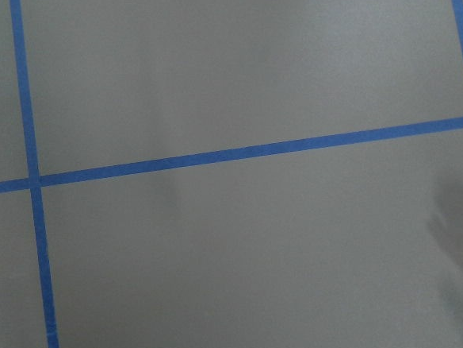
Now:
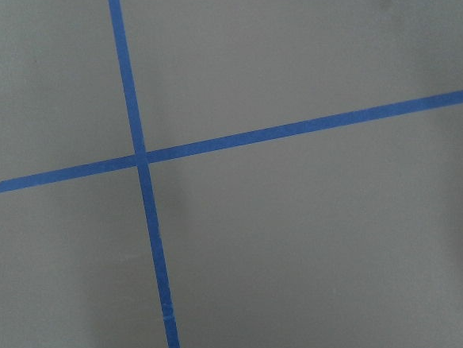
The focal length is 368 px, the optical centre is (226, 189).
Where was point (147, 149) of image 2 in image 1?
[40, 174]
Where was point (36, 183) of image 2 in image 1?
out of view
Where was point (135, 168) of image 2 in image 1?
[28, 190]
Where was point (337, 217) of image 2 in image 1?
[212, 245]
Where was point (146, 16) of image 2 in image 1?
[46, 49]
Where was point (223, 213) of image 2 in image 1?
[108, 237]
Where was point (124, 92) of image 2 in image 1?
[22, 119]
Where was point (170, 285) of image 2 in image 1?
[54, 303]
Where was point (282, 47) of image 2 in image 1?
[170, 86]
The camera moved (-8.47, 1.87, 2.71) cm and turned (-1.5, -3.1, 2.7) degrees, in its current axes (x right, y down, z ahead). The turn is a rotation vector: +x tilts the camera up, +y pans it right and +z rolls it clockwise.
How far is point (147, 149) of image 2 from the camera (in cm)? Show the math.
Same point in image 1: (40, 174)
Lens distortion: small
With the camera's turn undone = (40, 174) rotated by (1.5, 3.1, -2.7) degrees = (63, 173)
Shift in x = 63 - 147 = -84 px
Pixels from centre = 63 - 226 = -163 px
Depth = (focal length * move right - pixels from centre * move ahead) / shift = (368 * (-8.47) - (-163) * 2.71) / (-84) = (-3116.96 - (-441.73)) / (-84) = -2675.23 / (-84) = 31.8 cm
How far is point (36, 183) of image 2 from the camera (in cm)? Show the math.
Same point in image 1: out of view, so can't triangulate
Depth by eye ≈ 32.9 cm
